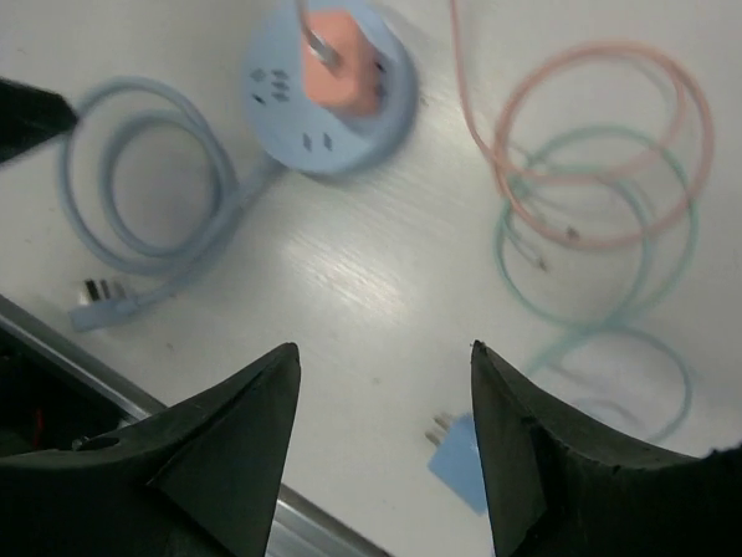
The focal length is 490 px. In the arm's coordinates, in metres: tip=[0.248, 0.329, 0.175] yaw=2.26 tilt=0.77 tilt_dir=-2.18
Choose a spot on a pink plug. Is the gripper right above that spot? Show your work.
Pink plug: at (342, 87)
Going straight down, the gripper lands at: (461, 289)
Offset right in the picture ~ -0.049 m
Offset up in the picture ~ 0.106 m
Picture right, in the arm's axes = (cos(yaw), sin(yaw)) = (cos(2.26), sin(2.26)) = (-0.636, 0.772)
Picture up, in the arm's axes = (-sin(yaw), cos(yaw)) = (-0.772, -0.636)
Move = offset right * picture right + offset up * picture up = -0.049 * (-0.636, 0.772) + 0.106 * (-0.772, -0.636) = (-0.051, -0.105) m
Target = tip + move = (0.248, 0.329) + (-0.051, -0.105) = (0.197, 0.224) m
Length of the move = sqrt((-0.051)**2 + (-0.105)**2) = 0.117 m
Lined up (within 0.02 m)? 0.117 >= 0.02, so no
